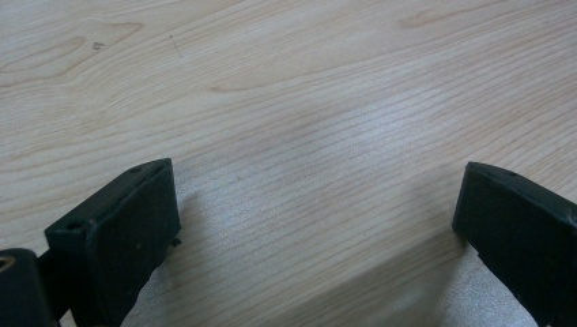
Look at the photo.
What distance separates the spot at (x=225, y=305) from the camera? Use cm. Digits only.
13.5
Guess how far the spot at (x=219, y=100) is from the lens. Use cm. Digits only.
23.0
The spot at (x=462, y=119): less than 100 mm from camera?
no
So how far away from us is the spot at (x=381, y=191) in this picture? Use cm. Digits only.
16.0
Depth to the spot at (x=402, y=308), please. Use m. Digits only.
0.116
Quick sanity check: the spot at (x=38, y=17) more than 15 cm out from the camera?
yes
